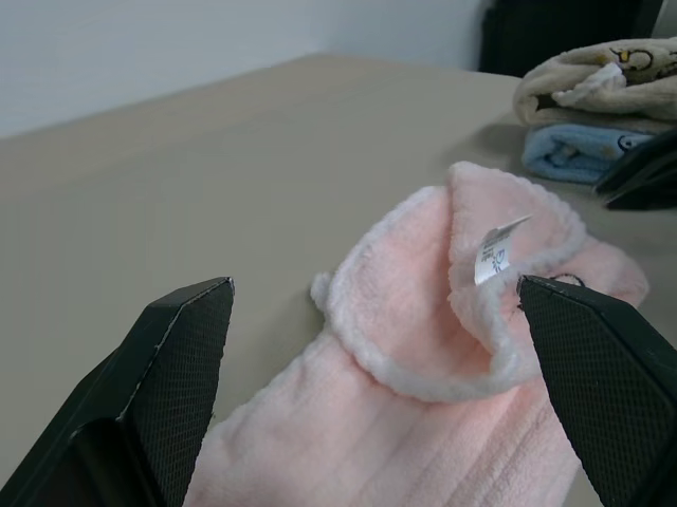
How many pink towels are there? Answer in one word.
One
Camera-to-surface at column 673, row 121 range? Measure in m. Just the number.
0.298
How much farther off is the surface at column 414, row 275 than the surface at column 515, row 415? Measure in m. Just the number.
0.064
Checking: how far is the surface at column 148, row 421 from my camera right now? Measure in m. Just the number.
0.062
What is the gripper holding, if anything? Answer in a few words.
Nothing clearly; its jaws are open.
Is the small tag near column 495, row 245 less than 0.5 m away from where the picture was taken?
yes
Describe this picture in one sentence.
A black gripper is open over a crumpled pink towel with a white edge on a beige table, with folded beige and blue towels in the background.
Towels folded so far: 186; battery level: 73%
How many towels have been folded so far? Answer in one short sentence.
So far, 186 towels have been folded.
